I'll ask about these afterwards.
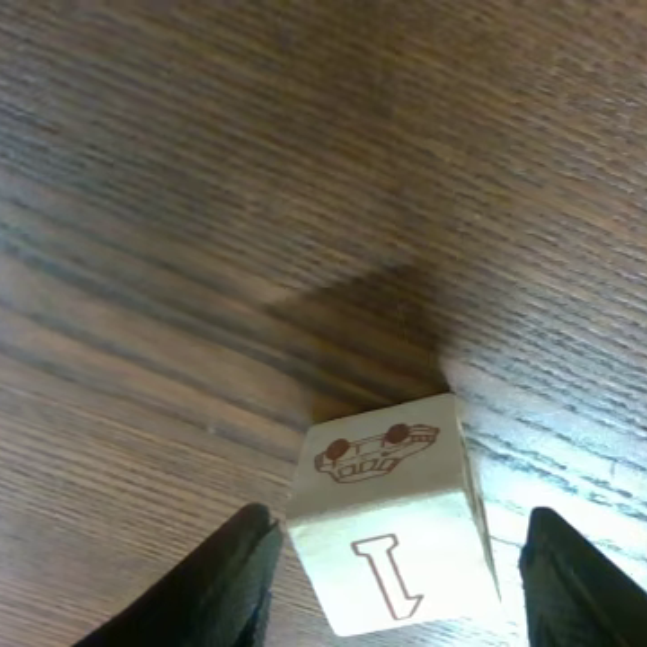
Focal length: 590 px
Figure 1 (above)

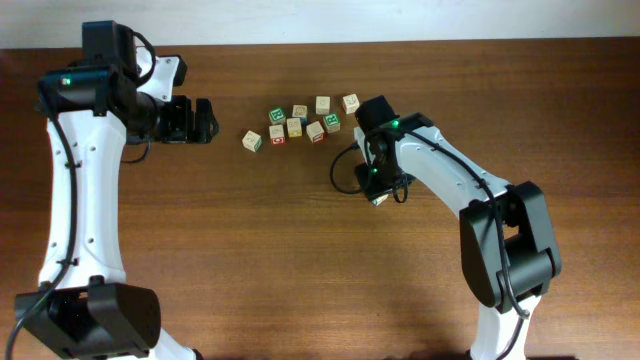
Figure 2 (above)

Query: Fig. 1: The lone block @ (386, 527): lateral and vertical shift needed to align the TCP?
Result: 0.1 cm left, 0.3 cm up
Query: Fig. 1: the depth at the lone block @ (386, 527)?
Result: 9.2 cm
